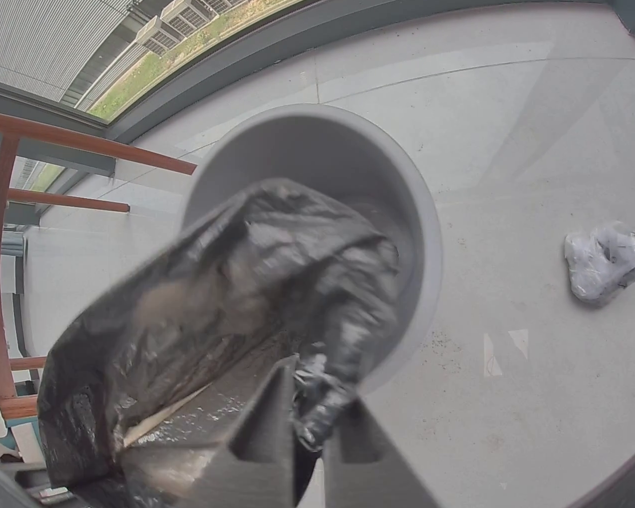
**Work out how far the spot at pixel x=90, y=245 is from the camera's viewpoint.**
Looks like 79.8 cm.

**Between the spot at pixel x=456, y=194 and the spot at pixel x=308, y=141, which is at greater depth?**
That's the spot at pixel x=456, y=194.

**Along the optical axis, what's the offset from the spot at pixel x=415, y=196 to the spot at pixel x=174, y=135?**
Estimated 44.8 cm.

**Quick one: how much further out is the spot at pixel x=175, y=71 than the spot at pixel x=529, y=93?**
22.6 cm.

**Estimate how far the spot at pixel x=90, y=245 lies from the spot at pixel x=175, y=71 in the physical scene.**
Straight line: 73.7 cm.

